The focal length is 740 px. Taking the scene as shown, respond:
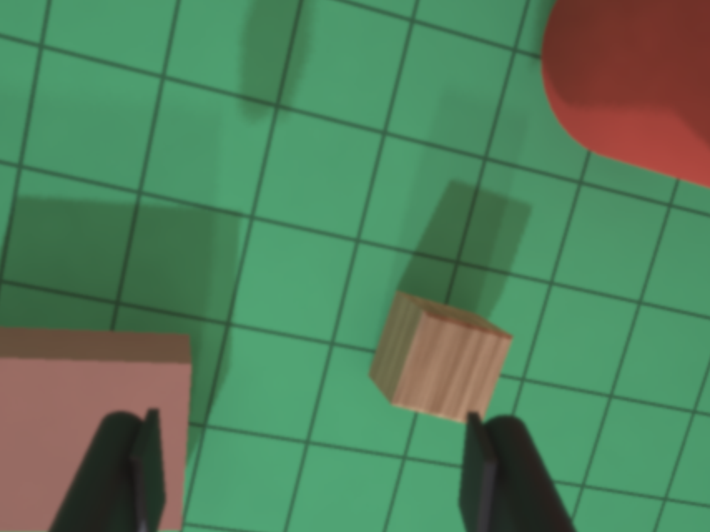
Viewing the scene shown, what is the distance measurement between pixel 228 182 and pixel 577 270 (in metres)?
0.11

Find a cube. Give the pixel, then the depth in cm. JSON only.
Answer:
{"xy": [438, 358], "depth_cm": 20.4}

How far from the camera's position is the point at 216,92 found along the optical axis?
0.20 m

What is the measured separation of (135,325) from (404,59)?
0.357ft

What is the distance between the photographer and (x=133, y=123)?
0.657 feet

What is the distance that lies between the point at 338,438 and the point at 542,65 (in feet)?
0.42

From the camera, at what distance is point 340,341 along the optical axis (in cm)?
22.5

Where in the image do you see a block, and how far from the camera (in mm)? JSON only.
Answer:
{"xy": [50, 418], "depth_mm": 180}

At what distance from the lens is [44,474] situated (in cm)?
18.2

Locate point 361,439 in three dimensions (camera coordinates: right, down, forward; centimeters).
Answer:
(0.2, 5.5, 23.3)

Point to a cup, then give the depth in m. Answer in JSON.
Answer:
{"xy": [709, 44], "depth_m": 0.142}

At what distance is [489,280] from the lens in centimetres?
23.3

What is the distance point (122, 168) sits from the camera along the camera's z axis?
20.1 cm

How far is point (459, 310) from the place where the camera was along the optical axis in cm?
22.9

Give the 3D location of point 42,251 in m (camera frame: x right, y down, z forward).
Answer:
(-0.087, -0.004, 0.200)

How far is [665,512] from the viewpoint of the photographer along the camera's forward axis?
0.869 feet
